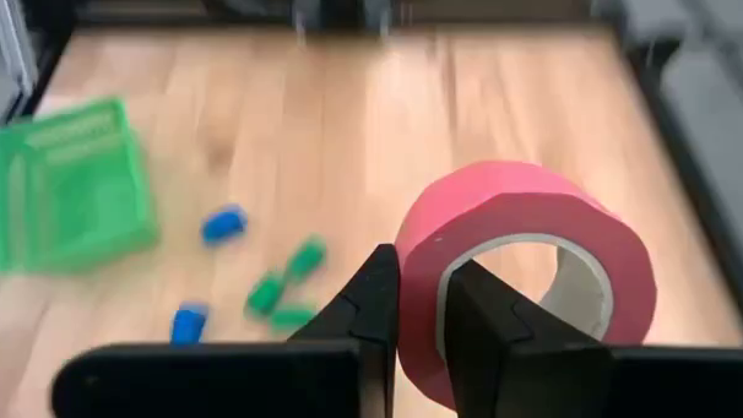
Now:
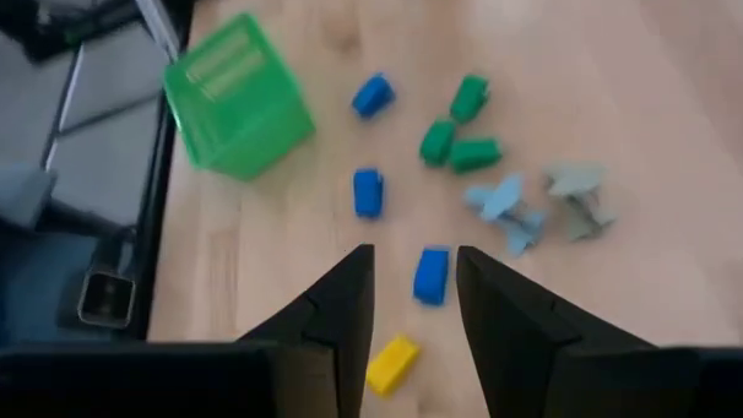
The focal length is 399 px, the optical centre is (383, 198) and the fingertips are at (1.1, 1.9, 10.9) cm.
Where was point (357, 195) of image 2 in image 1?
[175, 331]
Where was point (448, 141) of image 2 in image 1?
[274, 299]
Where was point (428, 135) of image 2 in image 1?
[258, 288]
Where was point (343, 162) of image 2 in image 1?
[175, 283]
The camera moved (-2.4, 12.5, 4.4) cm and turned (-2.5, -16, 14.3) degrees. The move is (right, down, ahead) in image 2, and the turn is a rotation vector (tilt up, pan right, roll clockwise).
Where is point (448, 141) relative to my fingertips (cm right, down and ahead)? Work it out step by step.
Match in image 1: (274, 299)
Lens distortion: small
Without the rotation = (274, 299) rotated by (2.5, 16, -14.3) degrees = (412, 288)
Disparity in y = 288 − 141 = 147 px
Pixels from centre = 288 − 198 = 90 px
Depth = (focal length × move down − pixels from centre × move ahead) / disparity = (399 × 12.5 − 90 × 4.4) / 147 = (4987.5 − 396) / 147 = 4591.5 / 147 = 31.2 cm
Right of the camera = (x − centre x) × depth / focal length = (448 − 383) × 31.2 / 399 = 5.1 cm
Down from the camera = (y − centre y) × depth / focal length = (141 − 198) × 31.2 / 399 = -4.5 cm
From the fingertips = (right, down, depth) − fingertips = (5.1, -4.5, 31.2) − (1.1, 1.9, 10.9) = (4.0, -6.4, 20.3) cm
Between the fingers? no
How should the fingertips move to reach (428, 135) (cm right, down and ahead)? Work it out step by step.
Match in image 1: (258, 288)
Lens distortion: small
Without the rotation = (258, 288) rotated by (2.5, 16, -14.3) degrees = (395, 280)
Disparity in y = 280 − 135 = 145 px
Pixels from centre = 280 − 198 = 82 px
Depth = (focal length × move down − pixels from centre × move ahead) / disparity = (399 × 12.5 − 82 × 4.4) / 145 = (4987.5 − 360.8) / 145 = 4626.7 / 145 = 31.9 cm
Right of the camera = (x − centre x) × depth / focal length = (428 − 383) × 31.9 / 399 = 3.6 cm
Down from the camera = (y − centre y) × depth / focal length = (135 − 198) × 31.9 / 399 = -5.0 cm
From the fingertips = (right, down, depth) − fingertips = (3.6, -5.0, 31.9) − (1.1, 1.9, 10.9) = (2.5, -6.9, 21.0) cm
Between the fingers? no
